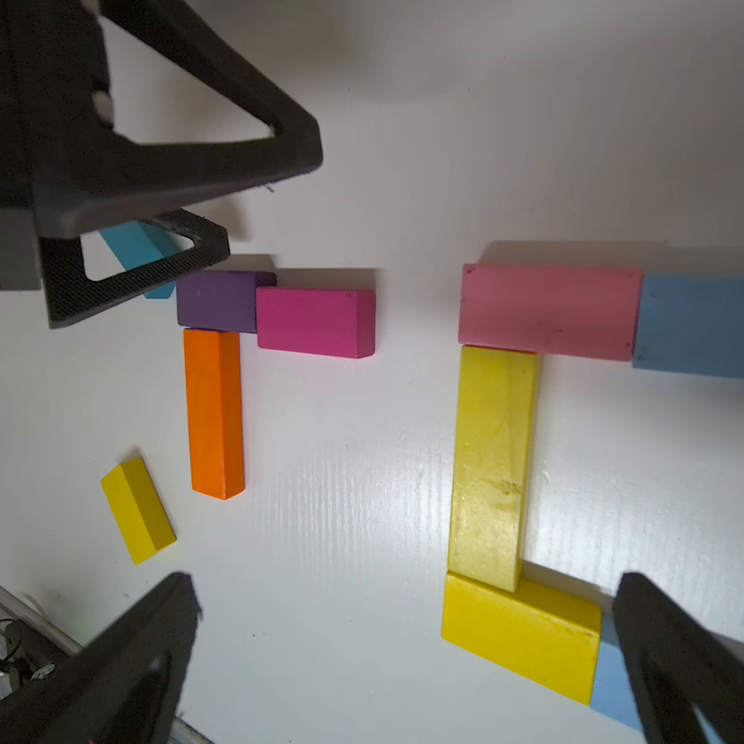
Q1. What is the length of the orange block at (210, 347) at its widest or tallest, whichever is longer? Measure in millimetres. Answer in a sentence.
A1. Judging from the image, the orange block at (210, 347) is about 85 millimeters long.

Q2. In the real world, how long is the yellow rectangular block at (131, 494)? Measure in millimetres. Answer in a sentence.
A2. Measured end to end, the yellow rectangular block at (131, 494) is approximately 57 millimeters.

Q3. If I drew a straight line from the purple block at (214, 296) to the yellow rectangular block at (131, 494), how long would it be? Measure in millimetres. Answer in a sentence.
A3. In the real scene, the purple block at (214, 296) and the yellow rectangular block at (131, 494) are separated by 143 millimeters, point to point.

Q4. How long would a straight line from the magenta block at (314, 321) to the orange block at (210, 347) be? Measure in millimetres. Answer in a sentence.
A4. The 3D distance between the magenta block at (314, 321) and the orange block at (210, 347) comes to 72 millimeters.

